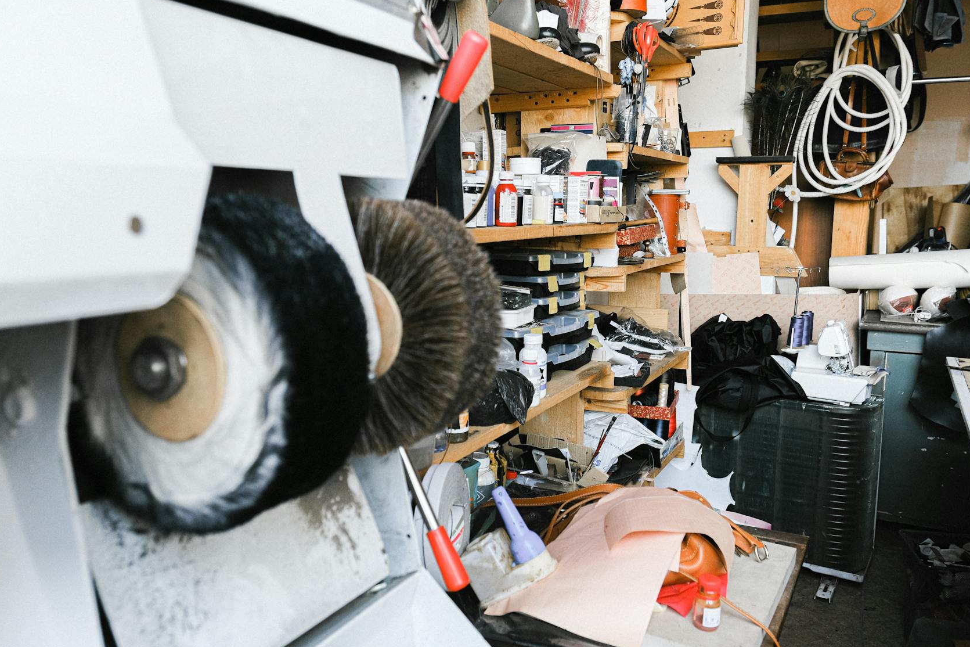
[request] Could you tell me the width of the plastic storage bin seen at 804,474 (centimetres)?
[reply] ~51 centimetres
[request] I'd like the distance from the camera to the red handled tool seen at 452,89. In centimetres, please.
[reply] ~98 centimetres
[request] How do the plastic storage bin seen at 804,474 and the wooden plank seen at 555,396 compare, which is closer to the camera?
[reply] the wooden plank
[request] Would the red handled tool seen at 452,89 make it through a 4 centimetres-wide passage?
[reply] yes
